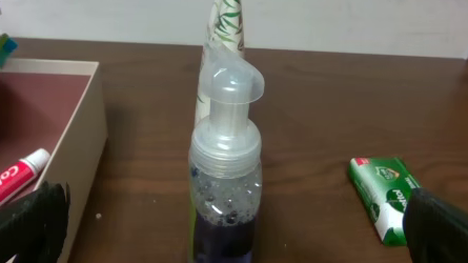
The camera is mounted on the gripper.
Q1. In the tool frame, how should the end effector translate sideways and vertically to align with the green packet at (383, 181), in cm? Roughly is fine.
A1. 14 to the right and 14 down

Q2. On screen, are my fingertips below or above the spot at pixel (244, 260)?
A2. Above.

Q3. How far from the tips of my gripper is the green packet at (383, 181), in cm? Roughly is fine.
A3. 27

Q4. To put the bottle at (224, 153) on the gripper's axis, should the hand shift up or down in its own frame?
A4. down

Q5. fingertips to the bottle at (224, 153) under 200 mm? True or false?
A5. True.

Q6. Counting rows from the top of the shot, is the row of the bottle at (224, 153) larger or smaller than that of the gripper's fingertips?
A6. Smaller.

